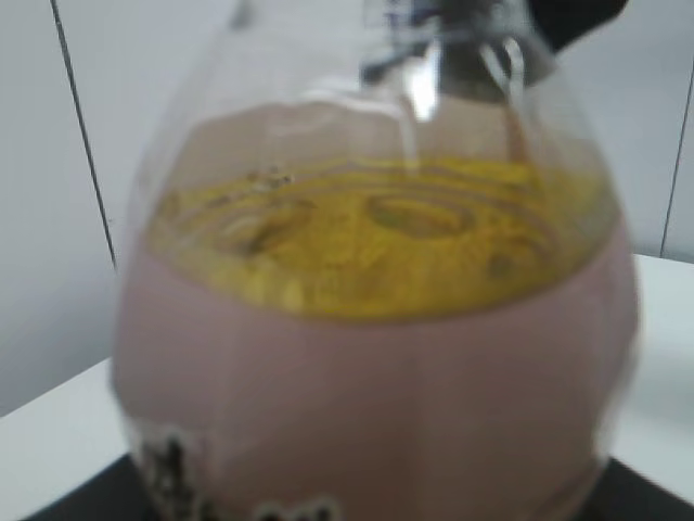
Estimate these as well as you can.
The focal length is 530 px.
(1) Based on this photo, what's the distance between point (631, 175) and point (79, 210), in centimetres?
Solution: 49.9 centimetres.
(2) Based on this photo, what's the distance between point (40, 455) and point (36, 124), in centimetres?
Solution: 22.9 centimetres.
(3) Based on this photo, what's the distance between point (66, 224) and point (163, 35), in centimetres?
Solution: 16.9 centimetres.
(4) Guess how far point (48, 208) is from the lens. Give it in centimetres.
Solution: 40.1 centimetres.
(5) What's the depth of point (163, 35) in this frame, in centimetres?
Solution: 43.5 centimetres.
